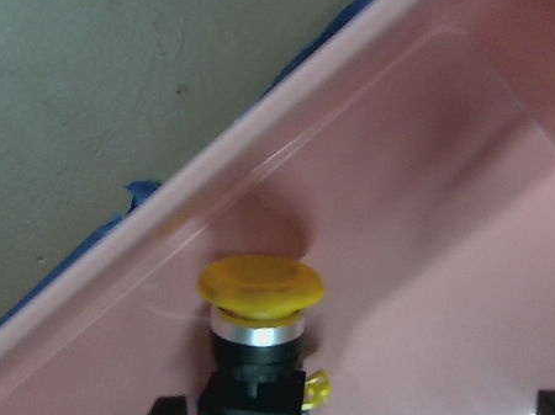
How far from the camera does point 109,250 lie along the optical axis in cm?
9.4

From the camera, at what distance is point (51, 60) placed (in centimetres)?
19.1

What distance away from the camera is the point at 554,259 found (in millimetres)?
185

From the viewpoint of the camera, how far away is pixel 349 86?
17.9cm

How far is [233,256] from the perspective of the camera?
7.66 inches

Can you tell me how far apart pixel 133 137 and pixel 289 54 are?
0.058m

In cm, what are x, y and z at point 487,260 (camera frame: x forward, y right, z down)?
(18.8, 7.0, 1.8)

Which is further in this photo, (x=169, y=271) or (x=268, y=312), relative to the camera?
(x=169, y=271)

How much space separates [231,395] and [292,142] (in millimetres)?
81

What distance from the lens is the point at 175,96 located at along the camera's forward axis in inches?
7.44

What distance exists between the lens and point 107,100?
0.191 m

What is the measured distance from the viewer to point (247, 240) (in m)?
0.193

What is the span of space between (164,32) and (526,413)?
0.584 feet

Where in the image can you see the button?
(254, 372)

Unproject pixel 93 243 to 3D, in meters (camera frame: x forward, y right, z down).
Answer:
(0.200, -0.063, 0.012)

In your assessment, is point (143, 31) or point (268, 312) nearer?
point (268, 312)

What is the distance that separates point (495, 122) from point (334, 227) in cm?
6.2
